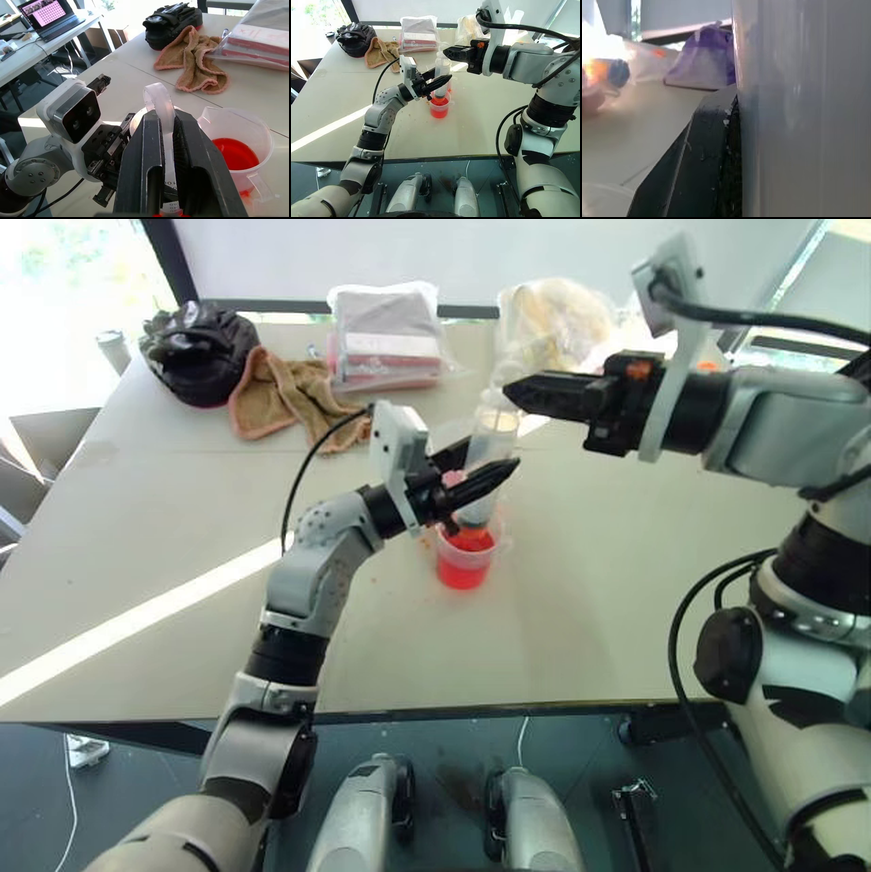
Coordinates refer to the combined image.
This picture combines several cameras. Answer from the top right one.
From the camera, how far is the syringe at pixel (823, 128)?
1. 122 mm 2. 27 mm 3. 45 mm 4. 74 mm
4. 74 mm
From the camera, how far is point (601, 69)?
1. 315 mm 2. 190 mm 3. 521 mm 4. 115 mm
3. 521 mm
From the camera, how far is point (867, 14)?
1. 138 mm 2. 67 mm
2. 67 mm
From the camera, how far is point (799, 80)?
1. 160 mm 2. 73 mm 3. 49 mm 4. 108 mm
2. 73 mm
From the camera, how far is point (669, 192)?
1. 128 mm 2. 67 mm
2. 67 mm
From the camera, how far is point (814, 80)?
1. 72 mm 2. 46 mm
1. 72 mm
